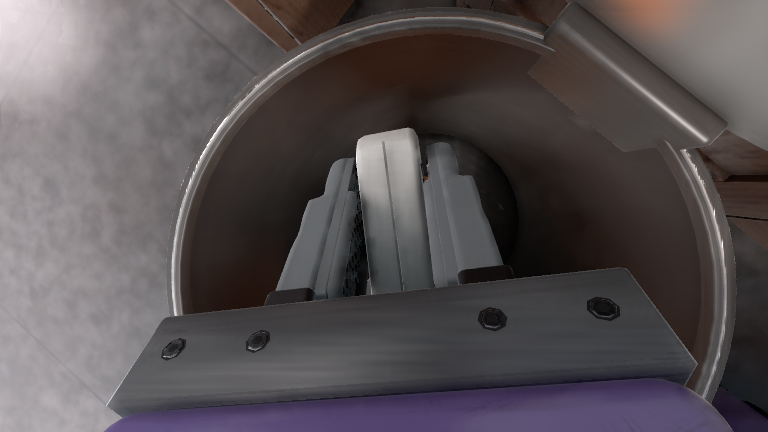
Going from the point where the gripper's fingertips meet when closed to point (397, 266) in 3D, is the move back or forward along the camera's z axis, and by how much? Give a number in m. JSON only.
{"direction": "back", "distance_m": 0.030}

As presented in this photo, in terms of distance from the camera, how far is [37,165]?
57.3cm

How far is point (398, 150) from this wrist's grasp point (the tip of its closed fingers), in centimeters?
2.5

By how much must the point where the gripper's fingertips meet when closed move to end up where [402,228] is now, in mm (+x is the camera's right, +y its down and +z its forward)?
(1, 21, -28)

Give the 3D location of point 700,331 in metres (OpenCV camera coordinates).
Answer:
(0.131, 0.048, 0.144)

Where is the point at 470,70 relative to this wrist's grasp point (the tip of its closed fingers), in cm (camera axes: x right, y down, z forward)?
(4.3, -6.4, 3.9)

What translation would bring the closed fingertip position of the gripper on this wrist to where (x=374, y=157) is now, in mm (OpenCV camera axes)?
(-9, -6, -22)

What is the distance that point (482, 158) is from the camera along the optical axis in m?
0.451

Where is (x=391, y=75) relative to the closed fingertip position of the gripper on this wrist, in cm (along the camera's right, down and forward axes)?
(-0.1, -6.6, 5.1)

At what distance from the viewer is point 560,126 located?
8.10 inches

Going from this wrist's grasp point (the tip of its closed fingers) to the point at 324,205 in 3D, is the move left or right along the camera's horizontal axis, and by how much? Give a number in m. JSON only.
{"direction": "left", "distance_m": 0.025}

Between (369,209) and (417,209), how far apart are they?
0.018 metres

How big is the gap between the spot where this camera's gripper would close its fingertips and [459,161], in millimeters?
321

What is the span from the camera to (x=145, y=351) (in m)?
0.069

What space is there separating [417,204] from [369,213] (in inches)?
0.70

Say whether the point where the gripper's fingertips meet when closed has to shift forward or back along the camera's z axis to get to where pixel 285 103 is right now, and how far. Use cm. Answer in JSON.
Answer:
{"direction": "forward", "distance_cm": 2.6}

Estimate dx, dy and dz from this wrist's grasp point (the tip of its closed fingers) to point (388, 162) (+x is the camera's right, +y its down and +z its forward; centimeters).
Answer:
(-0.3, -0.4, -2.4)

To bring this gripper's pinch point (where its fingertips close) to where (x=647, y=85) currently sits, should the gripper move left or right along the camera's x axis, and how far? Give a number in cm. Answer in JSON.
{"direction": "right", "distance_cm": 8.6}

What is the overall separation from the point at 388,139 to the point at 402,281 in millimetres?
54

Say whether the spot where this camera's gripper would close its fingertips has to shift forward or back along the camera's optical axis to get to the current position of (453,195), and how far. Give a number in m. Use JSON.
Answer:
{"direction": "back", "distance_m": 0.045}
